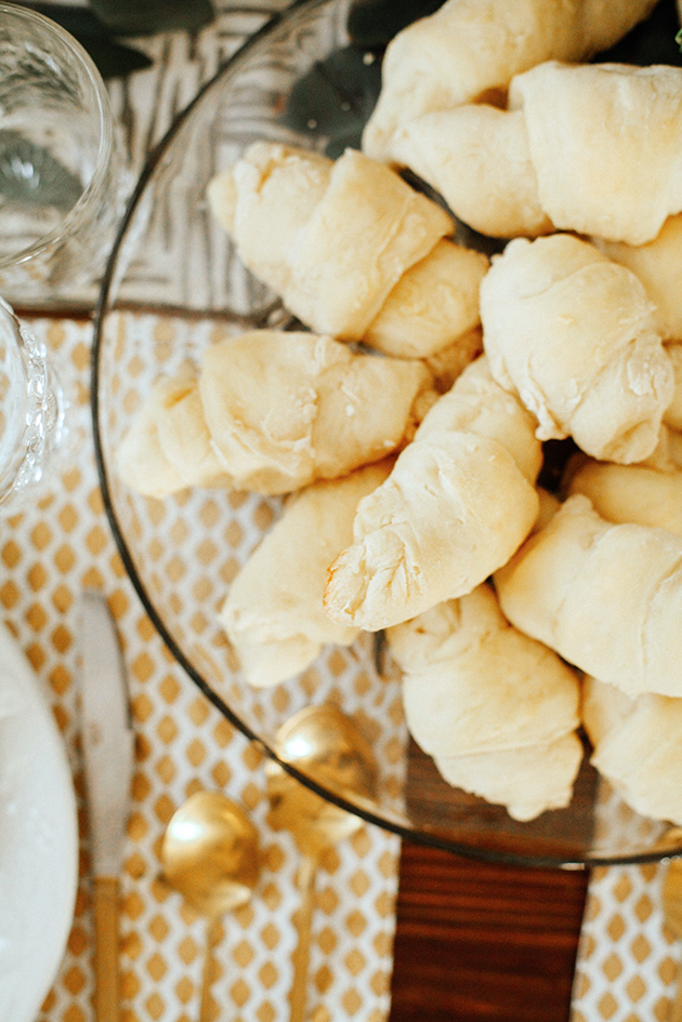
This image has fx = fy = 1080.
Prompt: Looking at the picture, what's the actual width of the eucalyptus leaf at 336,97?
Response: about 3.9 centimetres

Prompt: Do you know how wide the crescent roll at 272,416 is?
Response: about 5.2 centimetres

Prompt: need distance the crescent roll at 272,416 to the eucalyptus leaf at 336,97
Response: about 15.1 centimetres

